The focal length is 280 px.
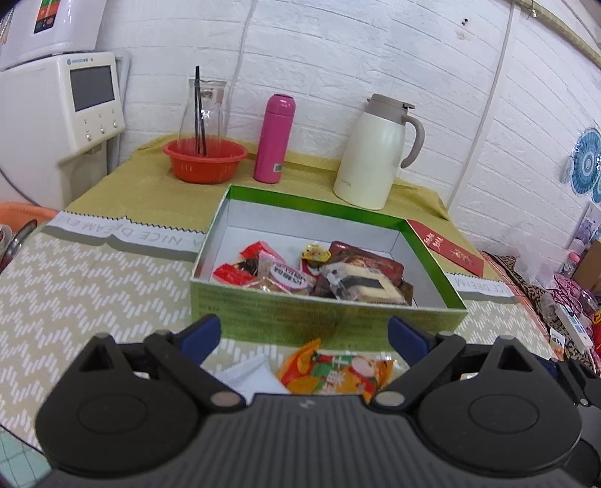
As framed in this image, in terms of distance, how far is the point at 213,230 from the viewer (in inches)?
11.48

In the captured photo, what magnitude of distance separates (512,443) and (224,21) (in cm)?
75.4

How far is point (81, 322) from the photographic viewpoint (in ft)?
0.67

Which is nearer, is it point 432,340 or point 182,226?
point 432,340

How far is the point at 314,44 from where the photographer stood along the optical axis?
1.713 feet

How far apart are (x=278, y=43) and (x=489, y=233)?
891 mm

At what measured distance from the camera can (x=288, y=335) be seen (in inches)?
9.97

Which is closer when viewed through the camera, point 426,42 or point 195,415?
point 195,415

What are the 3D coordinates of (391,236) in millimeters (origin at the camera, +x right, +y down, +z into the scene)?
(134, -22, 449)

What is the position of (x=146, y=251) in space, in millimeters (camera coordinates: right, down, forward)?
(-212, 2, 320)

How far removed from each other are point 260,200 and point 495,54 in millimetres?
785

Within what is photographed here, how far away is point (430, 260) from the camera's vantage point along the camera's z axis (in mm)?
356

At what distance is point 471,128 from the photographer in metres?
0.65

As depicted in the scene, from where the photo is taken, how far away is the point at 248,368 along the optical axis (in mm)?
214

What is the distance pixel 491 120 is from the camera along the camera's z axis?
24.68 inches

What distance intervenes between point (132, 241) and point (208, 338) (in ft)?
0.95

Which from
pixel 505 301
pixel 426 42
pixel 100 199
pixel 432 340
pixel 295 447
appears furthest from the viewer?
pixel 426 42

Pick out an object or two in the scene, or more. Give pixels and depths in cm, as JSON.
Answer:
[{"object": "taupe handle", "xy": [418, 141], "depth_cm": 52.0}, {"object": "red plastic basket", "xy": [205, 160], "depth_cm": 47.4}, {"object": "pink steel flask", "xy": [273, 139], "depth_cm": 56.5}, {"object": "olive-yellow tablecloth", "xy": [124, 180], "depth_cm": 46.3}]
